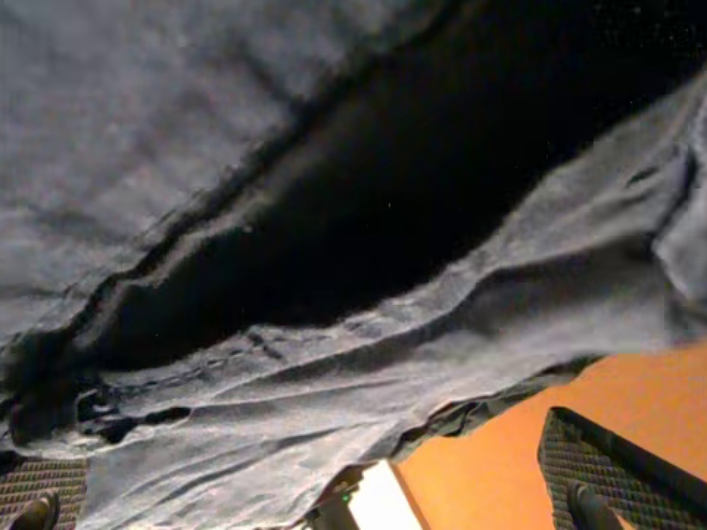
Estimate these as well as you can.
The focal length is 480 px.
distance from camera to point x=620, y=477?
It's roughly 7.5 cm from the lens.
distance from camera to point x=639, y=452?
It's roughly 7.6 cm from the lens.
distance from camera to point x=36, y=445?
It's roughly 7.6 cm from the lens.
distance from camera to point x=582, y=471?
It's roughly 8.4 cm from the lens.
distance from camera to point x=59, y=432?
It's roughly 7.6 cm from the lens.
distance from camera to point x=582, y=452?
It's roughly 8.4 cm from the lens.
